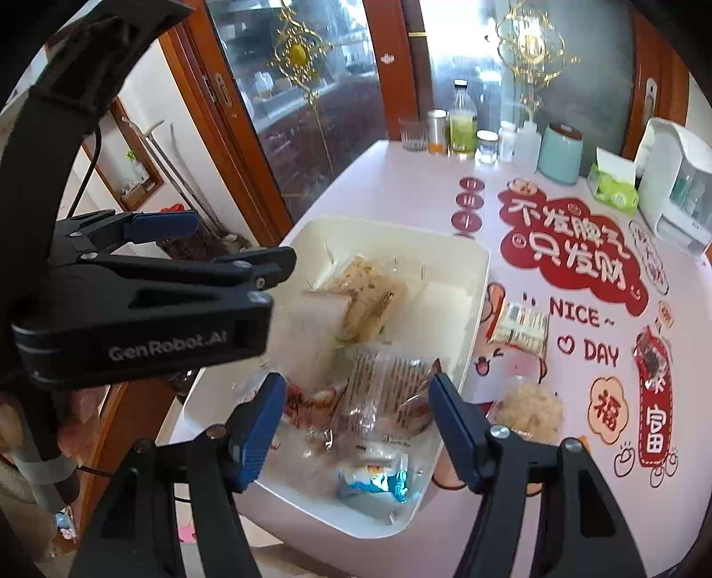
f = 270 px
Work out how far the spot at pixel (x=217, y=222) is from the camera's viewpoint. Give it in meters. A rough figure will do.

1.33

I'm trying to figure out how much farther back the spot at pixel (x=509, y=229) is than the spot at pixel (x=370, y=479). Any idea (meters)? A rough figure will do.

0.18

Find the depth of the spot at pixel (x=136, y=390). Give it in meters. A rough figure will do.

0.89

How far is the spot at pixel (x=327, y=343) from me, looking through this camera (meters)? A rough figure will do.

0.27

